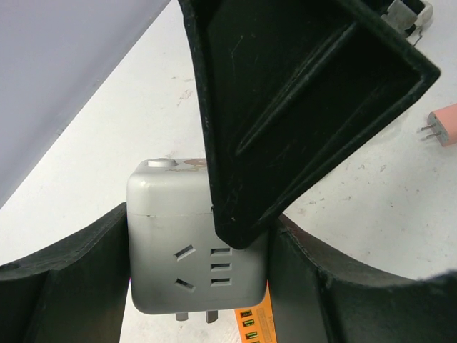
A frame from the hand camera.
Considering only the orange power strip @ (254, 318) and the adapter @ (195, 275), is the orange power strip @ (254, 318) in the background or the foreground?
The background.
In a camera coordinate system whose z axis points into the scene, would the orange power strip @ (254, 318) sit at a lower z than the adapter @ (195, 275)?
No.
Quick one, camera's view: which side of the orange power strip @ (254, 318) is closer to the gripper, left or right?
Left.
